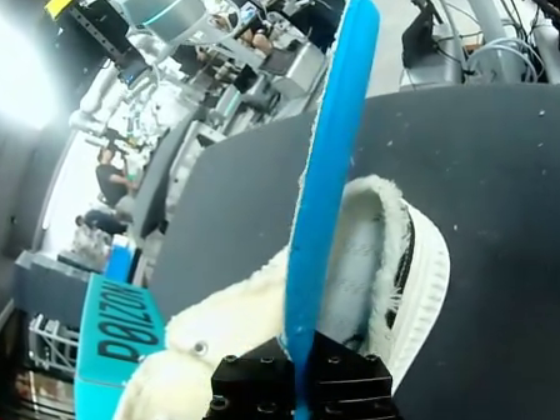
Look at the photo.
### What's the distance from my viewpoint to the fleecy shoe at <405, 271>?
around 103 mm

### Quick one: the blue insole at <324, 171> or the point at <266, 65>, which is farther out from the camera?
the point at <266, 65>

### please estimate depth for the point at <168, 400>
around 99 mm

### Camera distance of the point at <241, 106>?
around 3127 mm

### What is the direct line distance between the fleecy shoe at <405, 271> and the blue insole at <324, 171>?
around 65 mm

